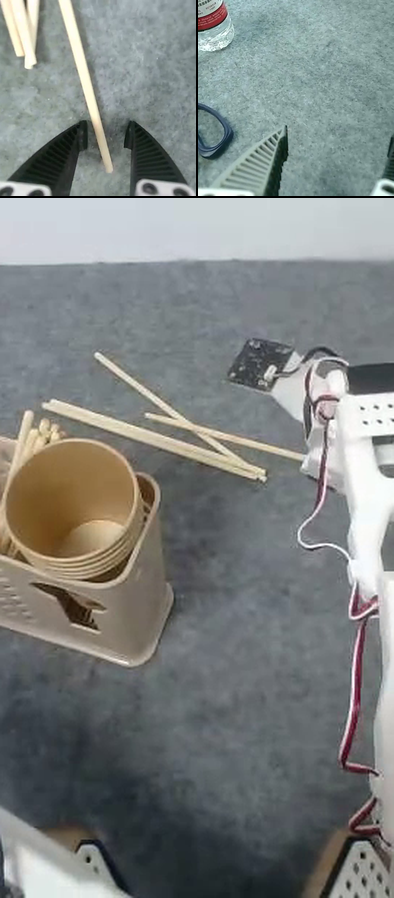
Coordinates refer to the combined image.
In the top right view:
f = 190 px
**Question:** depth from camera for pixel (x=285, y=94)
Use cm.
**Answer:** 18.0 cm.

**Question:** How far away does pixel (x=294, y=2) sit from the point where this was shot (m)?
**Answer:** 0.241 m.

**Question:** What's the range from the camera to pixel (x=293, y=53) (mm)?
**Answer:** 204 mm.

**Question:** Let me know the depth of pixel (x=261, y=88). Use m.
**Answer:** 0.184 m.

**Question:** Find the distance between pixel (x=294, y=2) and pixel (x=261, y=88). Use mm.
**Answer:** 127 mm.

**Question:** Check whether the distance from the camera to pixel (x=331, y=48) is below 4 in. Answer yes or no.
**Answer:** No.

